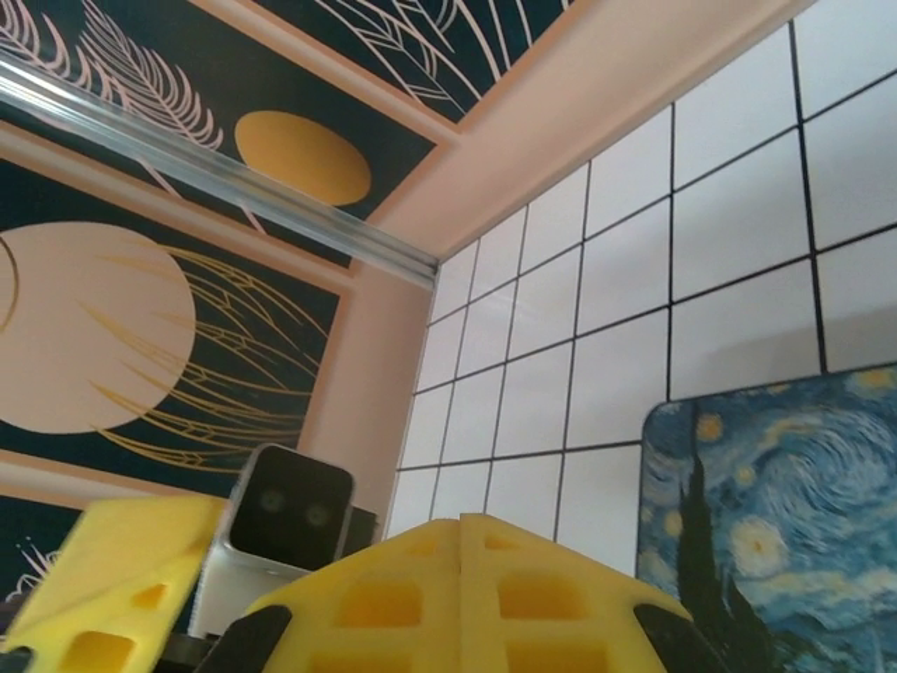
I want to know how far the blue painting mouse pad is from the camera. about 218 millimetres
